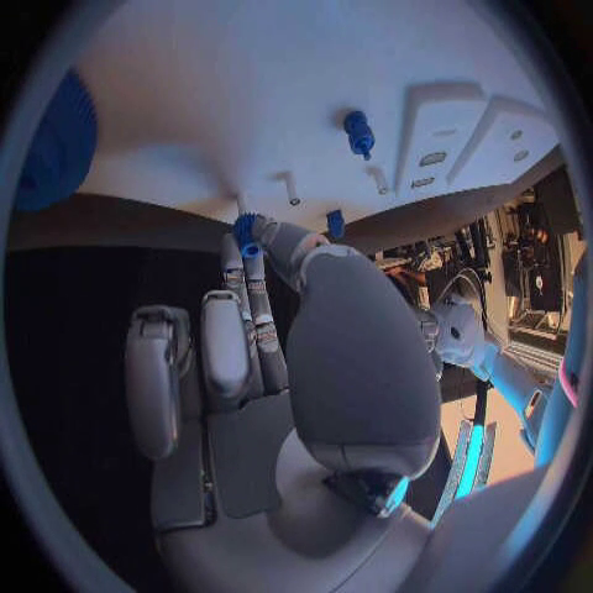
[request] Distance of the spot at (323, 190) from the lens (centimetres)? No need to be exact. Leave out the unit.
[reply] 14
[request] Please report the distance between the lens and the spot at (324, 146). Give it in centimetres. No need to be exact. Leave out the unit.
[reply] 9
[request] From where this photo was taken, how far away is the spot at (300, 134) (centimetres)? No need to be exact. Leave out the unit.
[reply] 8
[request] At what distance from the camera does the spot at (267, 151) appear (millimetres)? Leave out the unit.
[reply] 83
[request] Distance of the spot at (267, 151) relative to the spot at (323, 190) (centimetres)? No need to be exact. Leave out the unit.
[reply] 7
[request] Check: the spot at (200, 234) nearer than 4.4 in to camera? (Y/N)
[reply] N
